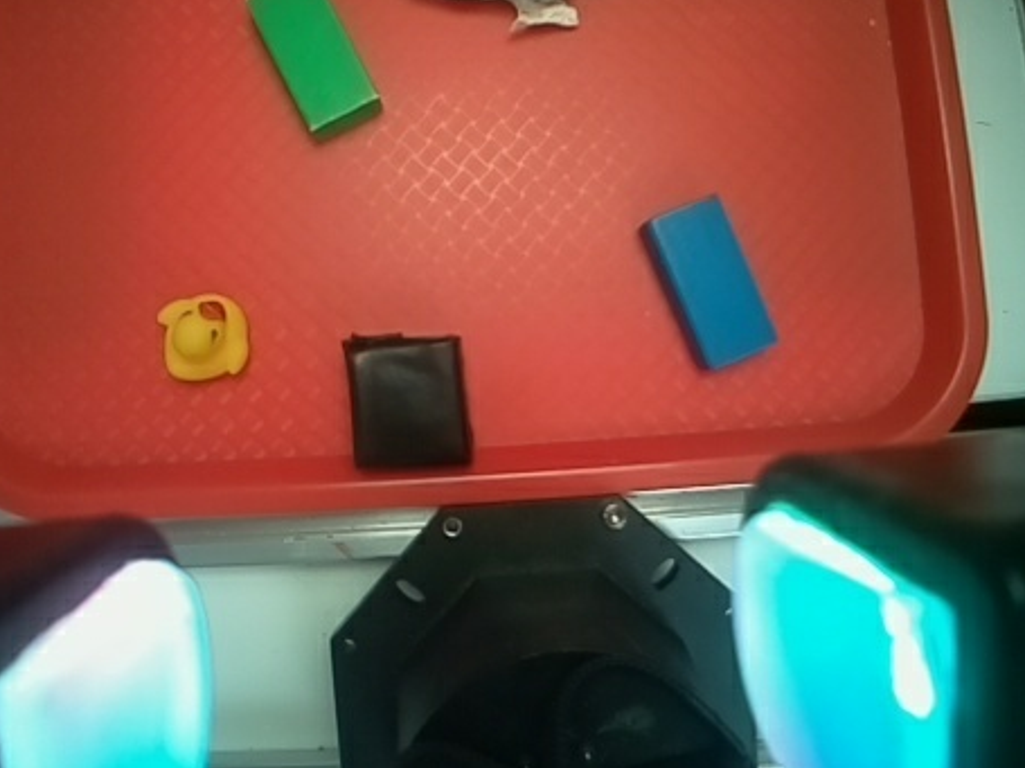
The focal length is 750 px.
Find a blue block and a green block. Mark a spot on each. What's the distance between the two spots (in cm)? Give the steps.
Blue block: at (706, 278), depth ≈ 29.1 cm
Green block: at (314, 52), depth ≈ 29.4 cm
Gap across the image ≈ 17.9 cm
Depth gap = 29.4 - 29.1 = 0.3 cm
Distance = √(gap across the image² + depth gap²) = √(17.9² + 0.3²) = 17.9 cm
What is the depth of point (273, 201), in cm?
29.9
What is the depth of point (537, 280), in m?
0.299
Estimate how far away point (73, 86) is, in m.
0.300
